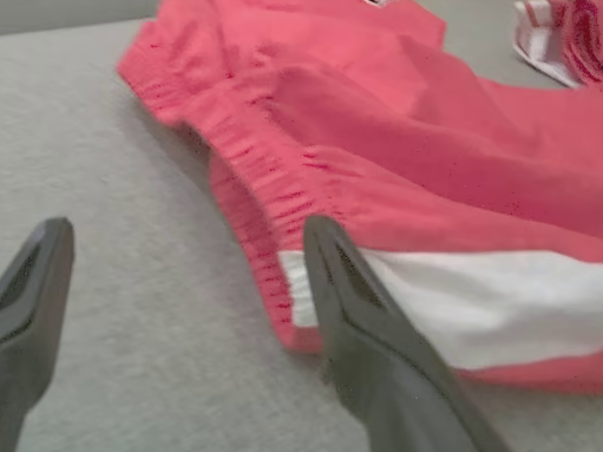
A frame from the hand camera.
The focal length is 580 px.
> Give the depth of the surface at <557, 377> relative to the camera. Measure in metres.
0.175 metres.
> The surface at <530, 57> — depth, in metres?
0.399 metres.
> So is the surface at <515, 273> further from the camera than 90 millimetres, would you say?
Yes.
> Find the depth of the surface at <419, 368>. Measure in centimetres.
7.7 centimetres.
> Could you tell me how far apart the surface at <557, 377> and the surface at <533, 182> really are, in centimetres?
6.6 centimetres.
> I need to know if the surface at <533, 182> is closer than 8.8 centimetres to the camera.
No.
